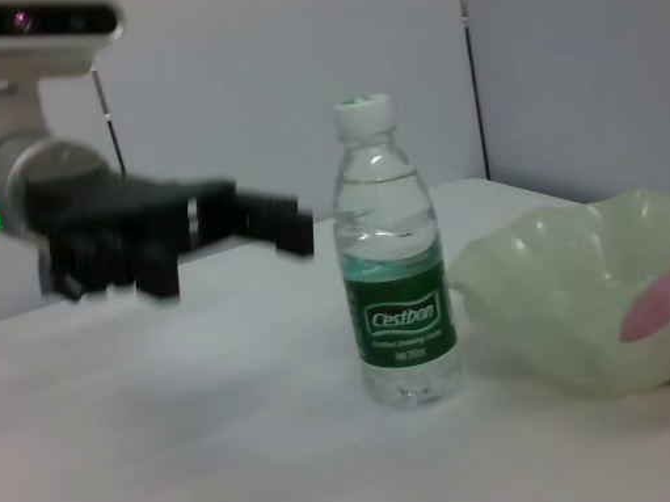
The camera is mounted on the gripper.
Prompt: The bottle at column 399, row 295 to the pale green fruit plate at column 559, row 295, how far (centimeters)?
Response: They're about 15.9 cm apart.

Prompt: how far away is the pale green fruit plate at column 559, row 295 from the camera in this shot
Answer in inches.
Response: 21.3 in or so.

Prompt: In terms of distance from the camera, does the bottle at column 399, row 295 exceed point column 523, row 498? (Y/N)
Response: Y

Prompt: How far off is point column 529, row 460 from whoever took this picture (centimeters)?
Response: Close to 39.7 cm.

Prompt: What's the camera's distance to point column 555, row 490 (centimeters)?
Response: The depth is 37.1 cm.

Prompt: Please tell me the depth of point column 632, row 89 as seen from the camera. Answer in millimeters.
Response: It's about 672 mm away.

